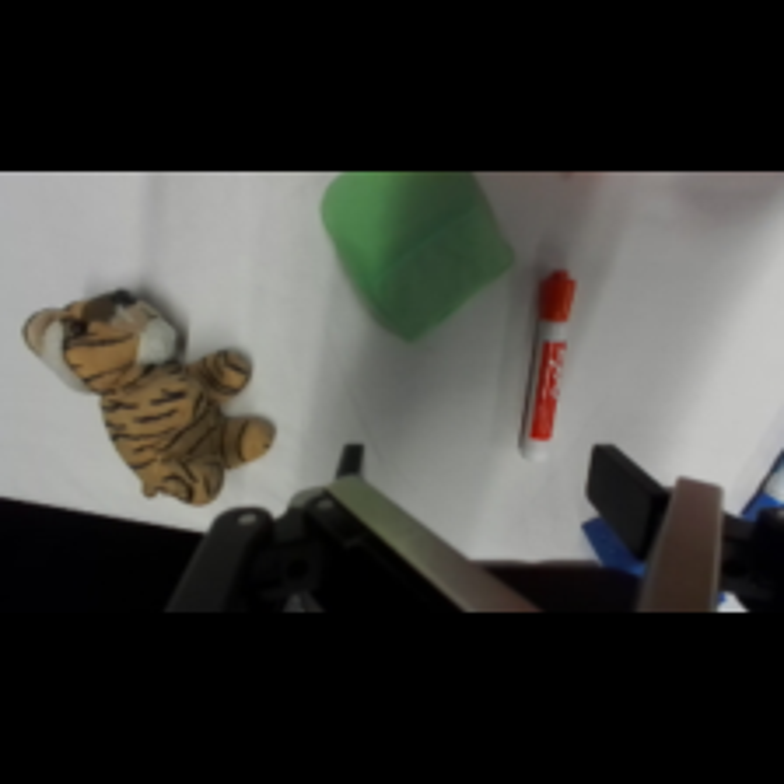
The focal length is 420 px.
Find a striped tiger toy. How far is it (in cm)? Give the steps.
Position in the image: (166, 418)
Edges: (95, 299), (226, 467)
Apparent span = sqrt((226 - 95)**2 + (467 - 299)**2) = 213 px
True span ~ 11.9 cm
Depth = focal length * true span / apparent span = 420 * 11.9 / 213 = 23.5 cm
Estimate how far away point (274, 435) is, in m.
0.305
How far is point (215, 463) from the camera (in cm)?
24.1
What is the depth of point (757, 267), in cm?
25.8
